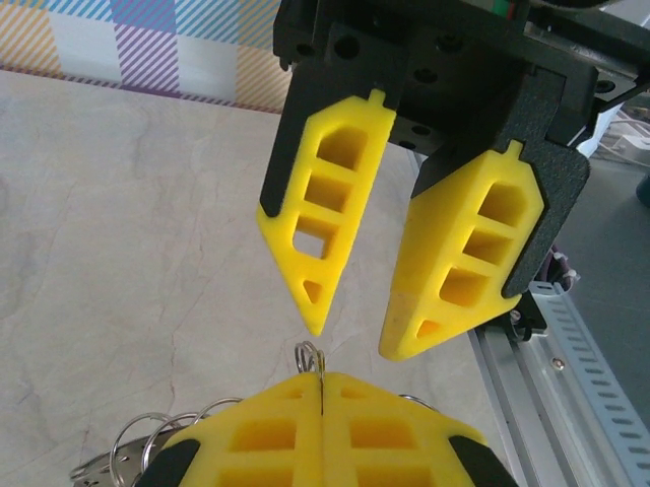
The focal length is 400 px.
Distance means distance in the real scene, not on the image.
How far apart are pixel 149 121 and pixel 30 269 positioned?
0.28 meters

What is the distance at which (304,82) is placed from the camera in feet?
0.30

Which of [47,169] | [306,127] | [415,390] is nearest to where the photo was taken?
[306,127]

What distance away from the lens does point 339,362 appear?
0.31 metres

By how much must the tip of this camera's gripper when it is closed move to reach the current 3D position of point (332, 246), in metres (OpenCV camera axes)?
(0.003, -0.035, 0.007)

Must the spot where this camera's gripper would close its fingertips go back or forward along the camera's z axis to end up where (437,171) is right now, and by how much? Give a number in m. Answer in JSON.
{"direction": "forward", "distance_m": 0.039}

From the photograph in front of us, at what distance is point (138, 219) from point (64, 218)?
6.5 centimetres

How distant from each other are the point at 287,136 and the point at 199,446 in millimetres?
67

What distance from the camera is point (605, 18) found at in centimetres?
9.8

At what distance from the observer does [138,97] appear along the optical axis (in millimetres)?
569

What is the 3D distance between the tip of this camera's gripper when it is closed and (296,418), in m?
0.02

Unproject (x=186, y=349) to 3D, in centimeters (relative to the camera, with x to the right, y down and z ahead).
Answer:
(-9.9, 7.8, 29.6)

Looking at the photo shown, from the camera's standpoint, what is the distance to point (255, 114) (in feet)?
1.94

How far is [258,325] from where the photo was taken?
323mm

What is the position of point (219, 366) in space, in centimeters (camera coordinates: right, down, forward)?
(-7.3, 8.9, 29.1)

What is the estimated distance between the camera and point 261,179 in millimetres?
474

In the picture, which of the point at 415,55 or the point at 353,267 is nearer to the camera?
the point at 415,55

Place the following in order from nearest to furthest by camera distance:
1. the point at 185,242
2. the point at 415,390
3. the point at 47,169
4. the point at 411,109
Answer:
the point at 411,109 → the point at 415,390 → the point at 185,242 → the point at 47,169

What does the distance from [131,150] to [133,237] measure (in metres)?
0.15

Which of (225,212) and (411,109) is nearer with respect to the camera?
(411,109)

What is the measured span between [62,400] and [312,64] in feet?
0.89

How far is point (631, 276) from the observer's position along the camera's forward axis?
0.45 m

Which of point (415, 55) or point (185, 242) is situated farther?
point (185, 242)

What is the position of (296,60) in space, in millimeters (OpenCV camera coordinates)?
(-7, -58, 125)

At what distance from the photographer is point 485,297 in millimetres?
103

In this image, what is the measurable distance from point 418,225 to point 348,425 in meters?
0.08

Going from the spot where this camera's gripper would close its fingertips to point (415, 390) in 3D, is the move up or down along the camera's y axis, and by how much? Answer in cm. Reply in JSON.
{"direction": "down", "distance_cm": 7.6}
